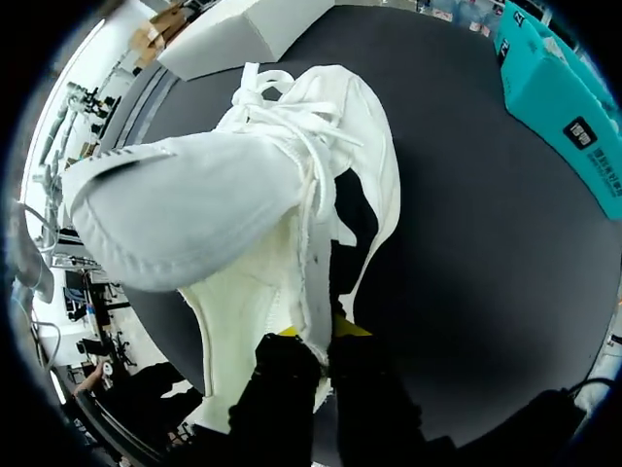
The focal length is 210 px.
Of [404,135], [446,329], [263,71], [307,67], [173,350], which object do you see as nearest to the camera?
[446,329]

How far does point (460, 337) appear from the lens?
181 mm

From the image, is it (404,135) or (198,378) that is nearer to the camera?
(404,135)

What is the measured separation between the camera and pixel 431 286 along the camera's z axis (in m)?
0.196

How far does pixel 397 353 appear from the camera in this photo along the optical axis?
7.88 inches

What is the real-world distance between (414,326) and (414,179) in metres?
0.164

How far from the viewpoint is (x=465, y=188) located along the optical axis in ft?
0.625

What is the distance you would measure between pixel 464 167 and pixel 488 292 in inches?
5.88

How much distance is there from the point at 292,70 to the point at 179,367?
63.8cm

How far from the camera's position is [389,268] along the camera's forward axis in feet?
0.689

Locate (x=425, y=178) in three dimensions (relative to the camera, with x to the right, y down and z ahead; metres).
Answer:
(0.112, -0.069, 0.204)

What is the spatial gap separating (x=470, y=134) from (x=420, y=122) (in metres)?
0.072

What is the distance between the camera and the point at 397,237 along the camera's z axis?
0.687 feet

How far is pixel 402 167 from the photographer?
0.211 m

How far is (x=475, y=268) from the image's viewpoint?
183 millimetres

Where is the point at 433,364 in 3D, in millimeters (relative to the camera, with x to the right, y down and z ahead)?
(130, 150, 186)

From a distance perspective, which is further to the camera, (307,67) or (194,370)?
(194,370)

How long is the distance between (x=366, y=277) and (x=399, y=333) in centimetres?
7.6

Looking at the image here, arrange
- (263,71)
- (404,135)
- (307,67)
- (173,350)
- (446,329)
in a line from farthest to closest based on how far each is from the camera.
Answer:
(173,350) > (263,71) > (307,67) > (404,135) > (446,329)

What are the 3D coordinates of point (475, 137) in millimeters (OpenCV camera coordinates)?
(194, -132, 186)

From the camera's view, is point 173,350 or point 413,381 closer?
point 413,381

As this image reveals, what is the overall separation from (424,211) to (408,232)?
1.15 inches

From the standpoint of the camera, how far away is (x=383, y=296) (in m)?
0.210
